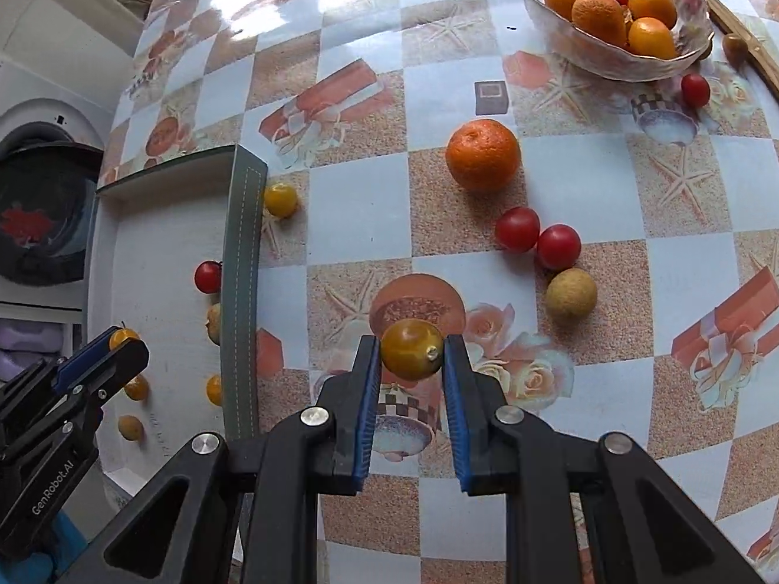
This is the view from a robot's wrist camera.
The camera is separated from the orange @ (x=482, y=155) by 16.3 cm.
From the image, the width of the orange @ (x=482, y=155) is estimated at 3.6 cm.
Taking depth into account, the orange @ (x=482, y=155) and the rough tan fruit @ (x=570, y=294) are 7.6 cm apart.
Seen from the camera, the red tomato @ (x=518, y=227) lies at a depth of 16.9 cm.
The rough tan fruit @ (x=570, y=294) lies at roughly 15.2 cm from the camera.
